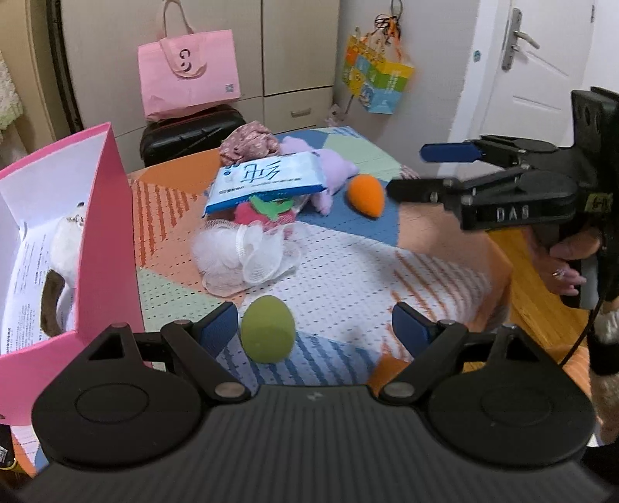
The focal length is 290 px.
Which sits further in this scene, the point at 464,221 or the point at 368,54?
the point at 368,54

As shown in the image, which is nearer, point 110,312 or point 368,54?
point 110,312

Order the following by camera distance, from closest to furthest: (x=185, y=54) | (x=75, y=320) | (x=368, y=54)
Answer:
(x=75, y=320)
(x=185, y=54)
(x=368, y=54)

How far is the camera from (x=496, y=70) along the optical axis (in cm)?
62.6

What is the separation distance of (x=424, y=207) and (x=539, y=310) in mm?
1145

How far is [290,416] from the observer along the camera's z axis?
50mm

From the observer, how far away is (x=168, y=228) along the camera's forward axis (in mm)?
297

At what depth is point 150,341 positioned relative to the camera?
84 millimetres

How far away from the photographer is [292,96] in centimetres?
111.5

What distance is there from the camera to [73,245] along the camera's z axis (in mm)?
188

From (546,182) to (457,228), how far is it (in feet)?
0.665

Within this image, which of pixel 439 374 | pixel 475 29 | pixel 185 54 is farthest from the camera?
pixel 185 54

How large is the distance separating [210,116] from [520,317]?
1.418 meters

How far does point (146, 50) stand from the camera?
0.641m

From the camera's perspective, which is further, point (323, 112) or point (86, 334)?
point (323, 112)

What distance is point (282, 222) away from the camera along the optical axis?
276 mm

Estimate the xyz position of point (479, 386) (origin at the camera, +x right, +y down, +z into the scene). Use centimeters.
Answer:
(4.1, 3.6, 5.6)

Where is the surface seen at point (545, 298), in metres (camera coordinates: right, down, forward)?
(1.105, 0.283, 1.018)

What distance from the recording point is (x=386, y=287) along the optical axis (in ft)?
0.848

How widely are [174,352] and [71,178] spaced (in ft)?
1.138

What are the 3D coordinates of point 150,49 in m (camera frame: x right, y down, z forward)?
(-0.500, -0.585, 0.645)

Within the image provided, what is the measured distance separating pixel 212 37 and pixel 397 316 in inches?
37.99

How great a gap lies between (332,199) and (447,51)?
0.670 m
